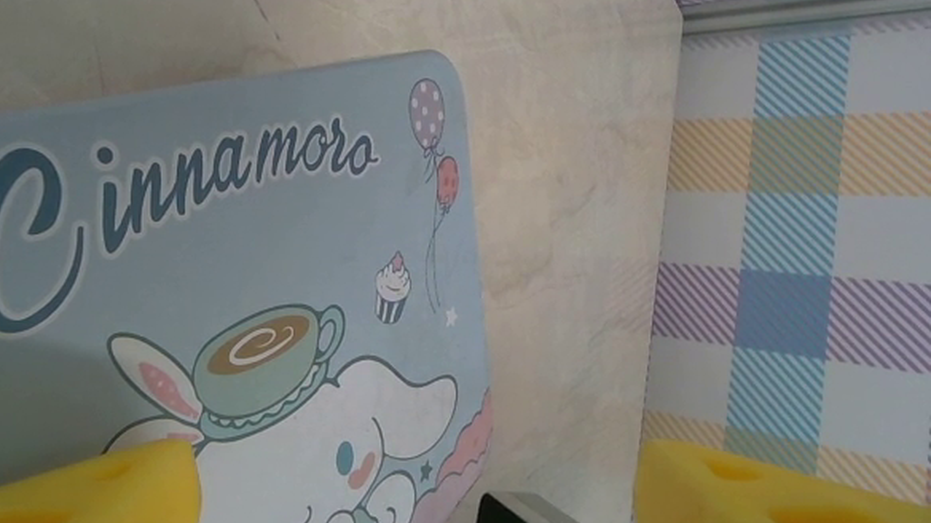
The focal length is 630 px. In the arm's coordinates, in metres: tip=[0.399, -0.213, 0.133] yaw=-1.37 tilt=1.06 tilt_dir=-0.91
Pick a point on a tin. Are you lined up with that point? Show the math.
Tin: at (230, 314)
Going straight down, the gripper lands at: (241, 426)
Gap right in the picture ≈ -0.002 m
Gap up in the picture ≈ 0.021 m
Picture right, in the arm's axes = (cos(yaw), sin(yaw)) = (cos(-1.37), sin(-1.37)) = (0.199, -0.980)
Picture up, in the arm's axes = (-sin(yaw), cos(yaw)) = (0.980, 0.199)
Move = gap right * picture right + gap up * picture up = -0.002 * (0.199, -0.980) + 0.021 * (0.980, 0.199) = (0.020, 0.006) m
New position = tip + move = (0.399, -0.213) + (0.020, 0.006) = (0.419, -0.207) m
Length of the move = sqrt(0.020^2 + 0.006^2) = 0.021 m
Lined up (within 0.02 m)? 0.021 >= 0.02, so no
